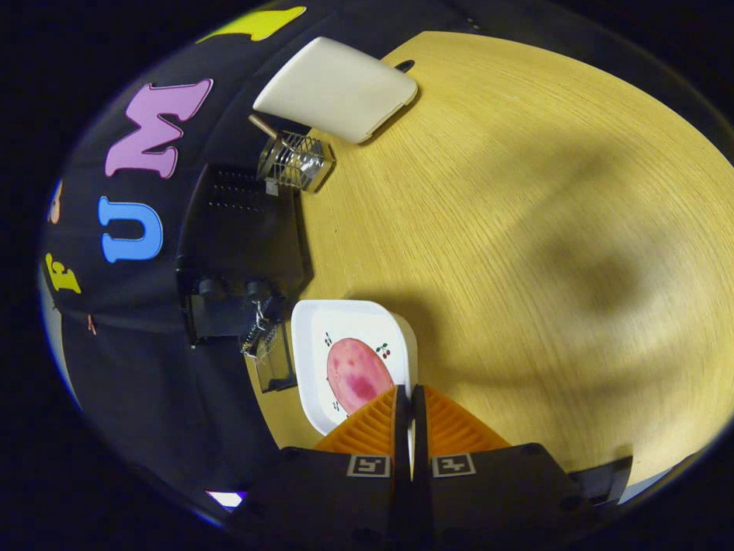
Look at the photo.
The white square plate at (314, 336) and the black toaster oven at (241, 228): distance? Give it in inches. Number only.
8.0
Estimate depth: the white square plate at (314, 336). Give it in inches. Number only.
10.5
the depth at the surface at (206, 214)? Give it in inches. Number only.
12.1
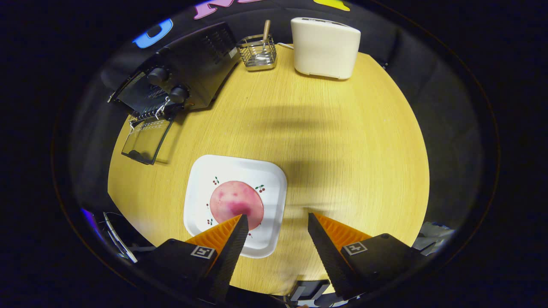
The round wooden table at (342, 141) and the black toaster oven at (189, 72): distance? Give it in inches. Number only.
11.3
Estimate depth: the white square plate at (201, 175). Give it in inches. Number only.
8.4
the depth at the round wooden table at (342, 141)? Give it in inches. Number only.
7.8
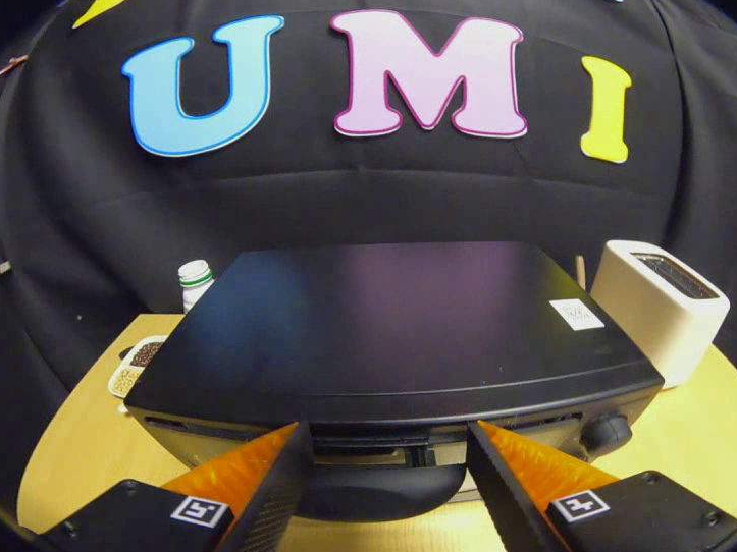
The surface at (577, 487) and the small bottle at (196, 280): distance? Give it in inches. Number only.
14.6
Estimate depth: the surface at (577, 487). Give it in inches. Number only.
2.7
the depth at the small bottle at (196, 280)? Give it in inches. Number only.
13.0
